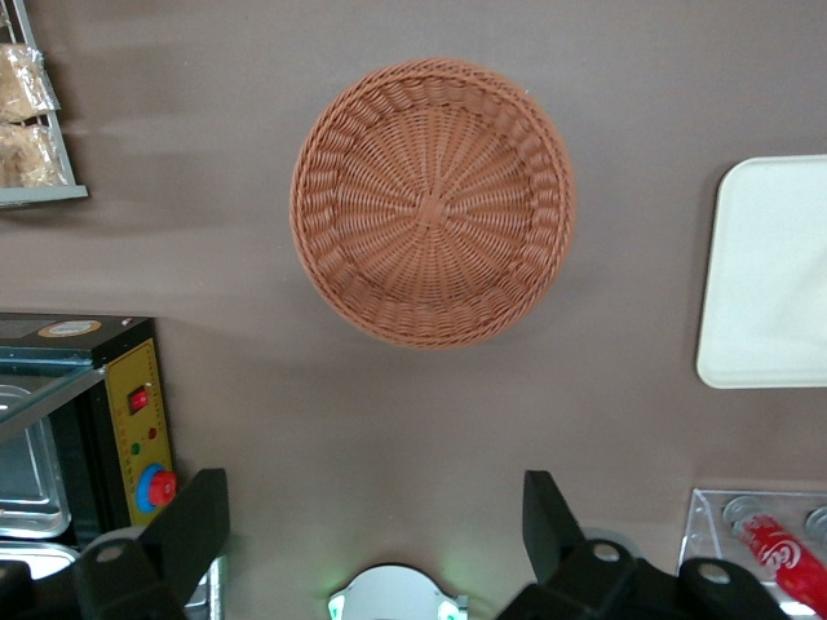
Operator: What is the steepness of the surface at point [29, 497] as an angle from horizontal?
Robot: 7°
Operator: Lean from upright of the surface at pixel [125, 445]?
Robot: 0°
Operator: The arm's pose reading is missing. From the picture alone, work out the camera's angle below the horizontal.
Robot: 73°
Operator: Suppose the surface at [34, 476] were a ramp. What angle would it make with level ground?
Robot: 6°
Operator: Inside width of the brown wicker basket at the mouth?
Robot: 27.4 cm
